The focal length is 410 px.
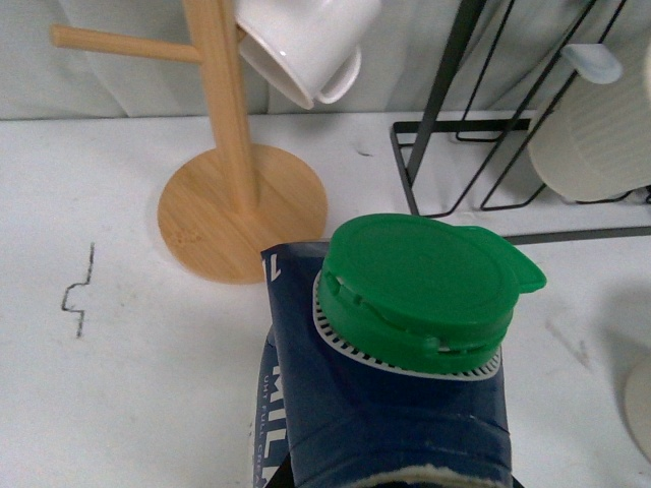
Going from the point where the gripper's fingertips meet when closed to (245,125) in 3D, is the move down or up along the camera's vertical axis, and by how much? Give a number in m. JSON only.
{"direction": "up", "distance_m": 0.093}

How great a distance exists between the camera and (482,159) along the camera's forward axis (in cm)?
36.5

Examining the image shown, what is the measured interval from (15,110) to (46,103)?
2.9 cm

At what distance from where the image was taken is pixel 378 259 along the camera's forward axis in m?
0.072

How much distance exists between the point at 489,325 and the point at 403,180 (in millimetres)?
283

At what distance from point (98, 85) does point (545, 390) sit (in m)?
0.392

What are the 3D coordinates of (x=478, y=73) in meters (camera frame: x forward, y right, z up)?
(0.317, 0.120, 0.139)

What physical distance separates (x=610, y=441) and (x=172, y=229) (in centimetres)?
32.0

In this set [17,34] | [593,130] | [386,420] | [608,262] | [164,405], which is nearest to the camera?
[386,420]

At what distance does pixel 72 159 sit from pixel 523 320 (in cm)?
37.6

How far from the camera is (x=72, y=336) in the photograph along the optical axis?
0.259 metres

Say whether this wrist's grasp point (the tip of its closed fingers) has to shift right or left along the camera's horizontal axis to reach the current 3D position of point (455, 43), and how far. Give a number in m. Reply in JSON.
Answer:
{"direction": "right", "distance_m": 0.065}

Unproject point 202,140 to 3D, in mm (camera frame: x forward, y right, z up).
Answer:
(354, -107, 96)

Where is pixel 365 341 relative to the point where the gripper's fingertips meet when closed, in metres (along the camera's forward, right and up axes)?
(-0.032, -0.002, 0.006)

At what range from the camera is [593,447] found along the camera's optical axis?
247 millimetres

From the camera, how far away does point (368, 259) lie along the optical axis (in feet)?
0.236

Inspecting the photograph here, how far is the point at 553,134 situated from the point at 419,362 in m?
0.234

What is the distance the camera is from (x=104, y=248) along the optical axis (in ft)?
0.964

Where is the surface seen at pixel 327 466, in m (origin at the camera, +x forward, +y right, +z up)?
(0.060, 0.000, -0.032)

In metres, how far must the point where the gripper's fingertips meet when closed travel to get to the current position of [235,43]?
0.156

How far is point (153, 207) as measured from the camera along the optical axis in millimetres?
315

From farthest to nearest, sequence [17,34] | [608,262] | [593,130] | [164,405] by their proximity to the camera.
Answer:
[608,262] > [17,34] > [164,405] > [593,130]

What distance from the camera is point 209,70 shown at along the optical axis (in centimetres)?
19.5

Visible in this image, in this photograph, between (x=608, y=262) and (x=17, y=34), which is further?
(x=608, y=262)

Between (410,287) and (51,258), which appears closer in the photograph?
(410,287)

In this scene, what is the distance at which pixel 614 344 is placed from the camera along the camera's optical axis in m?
0.285
